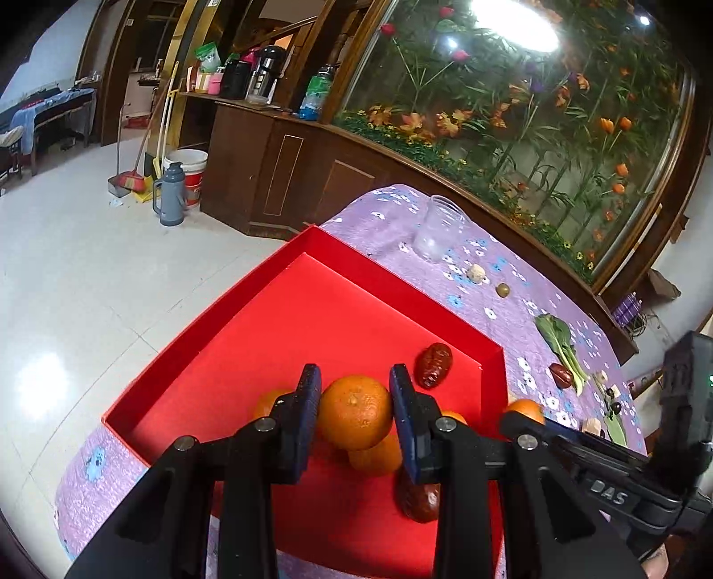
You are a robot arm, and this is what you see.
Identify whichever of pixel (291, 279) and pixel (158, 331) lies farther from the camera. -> Pixel (158, 331).
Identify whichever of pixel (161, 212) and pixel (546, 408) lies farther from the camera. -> Pixel (161, 212).
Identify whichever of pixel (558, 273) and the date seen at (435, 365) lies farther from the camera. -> Pixel (558, 273).
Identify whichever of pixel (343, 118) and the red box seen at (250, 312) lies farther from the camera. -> Pixel (343, 118).
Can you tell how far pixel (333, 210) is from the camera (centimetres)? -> 144.3 cm.
